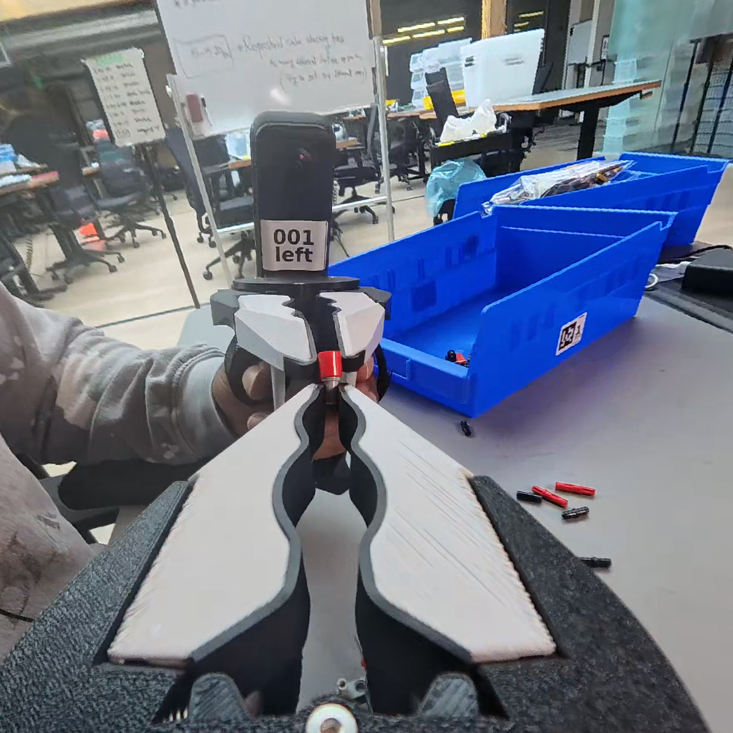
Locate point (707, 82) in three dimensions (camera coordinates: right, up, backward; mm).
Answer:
(2995, 2431, -4772)

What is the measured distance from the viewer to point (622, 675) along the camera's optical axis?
58 millimetres

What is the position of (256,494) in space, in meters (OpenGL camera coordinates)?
(-0.022, -0.026, -0.087)

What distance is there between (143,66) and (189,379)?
230.7 cm

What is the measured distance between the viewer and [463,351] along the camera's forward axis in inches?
19.99

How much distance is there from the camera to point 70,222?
413.5 cm

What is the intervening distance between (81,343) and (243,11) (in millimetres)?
2282

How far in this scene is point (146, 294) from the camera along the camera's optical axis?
3.512 meters

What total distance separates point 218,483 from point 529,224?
592 mm

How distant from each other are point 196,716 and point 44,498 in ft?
0.970

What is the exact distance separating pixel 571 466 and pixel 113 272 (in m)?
4.683

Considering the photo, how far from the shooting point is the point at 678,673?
0.199 metres

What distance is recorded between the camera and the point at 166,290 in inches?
138.81

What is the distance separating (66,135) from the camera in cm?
455.3

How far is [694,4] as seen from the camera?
4.698 m

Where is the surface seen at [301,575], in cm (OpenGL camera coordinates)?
(-1.2, -3.8, -7.6)

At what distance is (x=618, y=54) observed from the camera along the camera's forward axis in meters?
5.561
